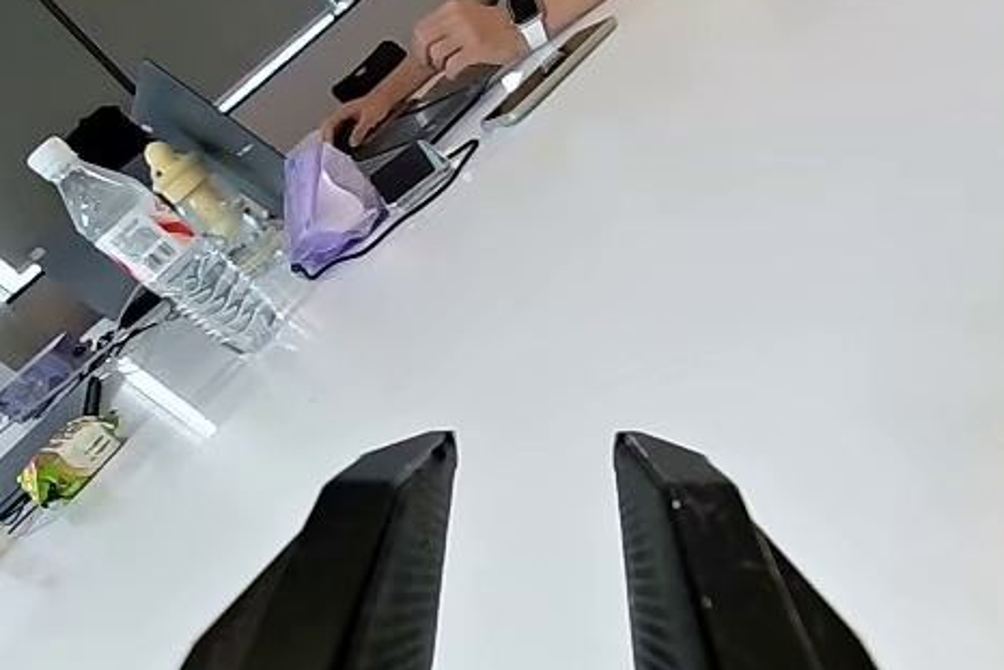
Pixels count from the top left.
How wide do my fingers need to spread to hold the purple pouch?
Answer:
Around 90mm across.
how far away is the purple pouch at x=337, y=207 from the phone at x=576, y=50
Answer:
Straight line: 297mm.
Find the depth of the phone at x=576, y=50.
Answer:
Roughly 678mm.
